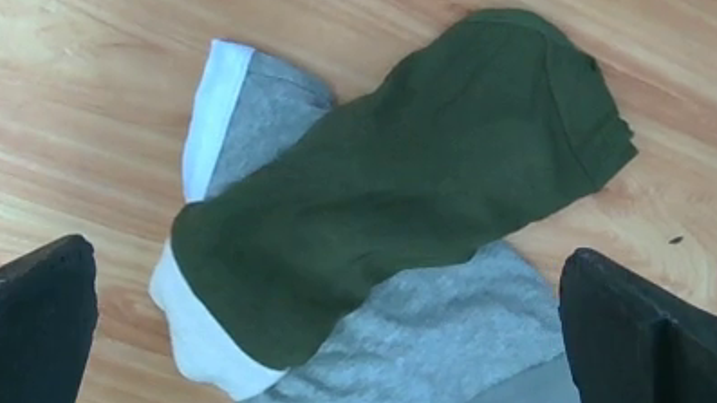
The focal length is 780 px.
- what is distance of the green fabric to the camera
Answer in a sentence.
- That's 33.3 centimetres.
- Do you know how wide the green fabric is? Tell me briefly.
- Somewhere near 8.0 centimetres.
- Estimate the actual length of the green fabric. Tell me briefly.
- 20.2 centimetres or so.
